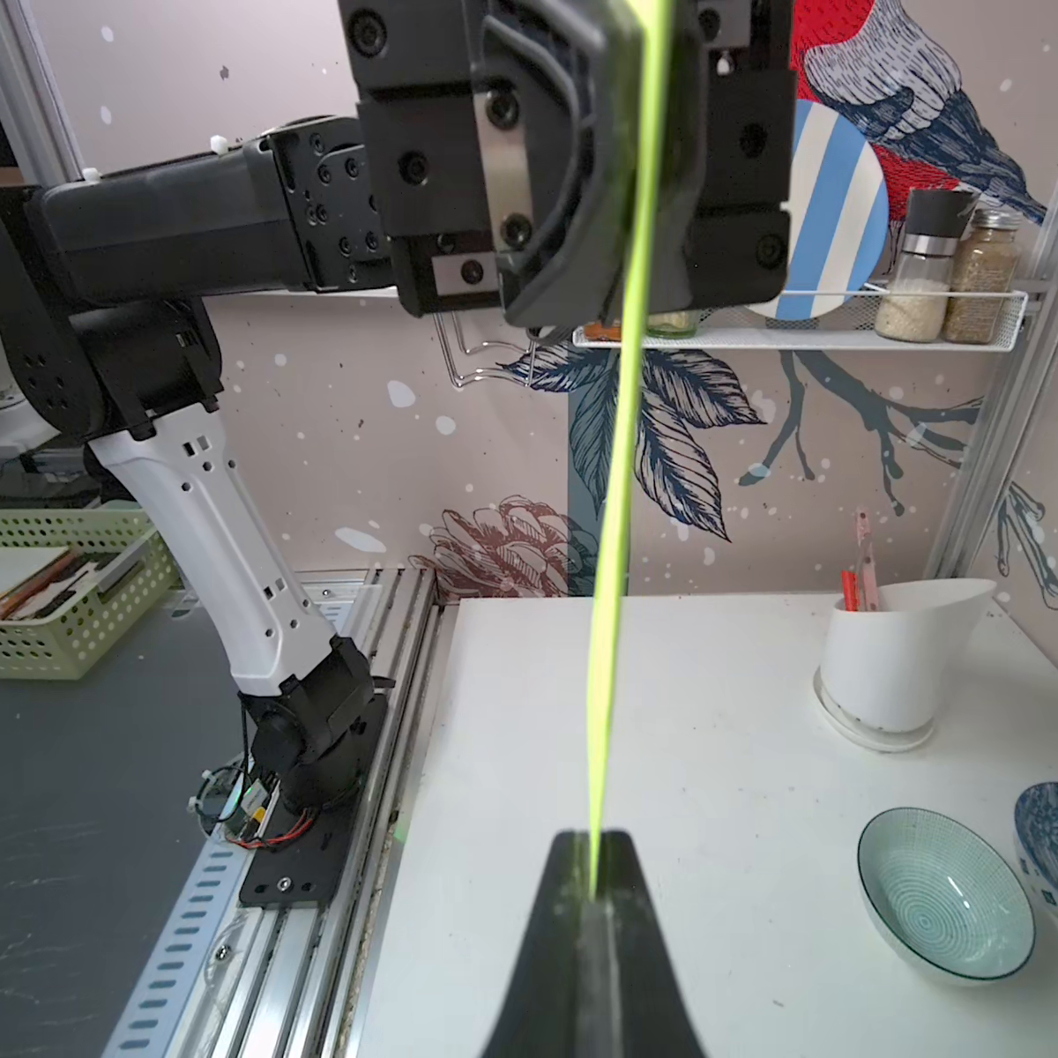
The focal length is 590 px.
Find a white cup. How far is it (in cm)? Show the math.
Pixel: (888, 655)
Opposite edges: (852, 739), (921, 581)
Span in pixels = √((921 − 852)² + (739 − 581)²) = 172 px
Physical span ≈ 16.4 cm
Distance from the camera = focal length × physical span ÷ span in pixels = 590 × 16.4 ÷ 172 = 56.3 cm
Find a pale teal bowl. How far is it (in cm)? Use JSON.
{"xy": [947, 897], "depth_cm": 44.5}
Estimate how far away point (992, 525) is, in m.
0.795
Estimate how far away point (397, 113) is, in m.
0.131
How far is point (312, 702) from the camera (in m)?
0.454
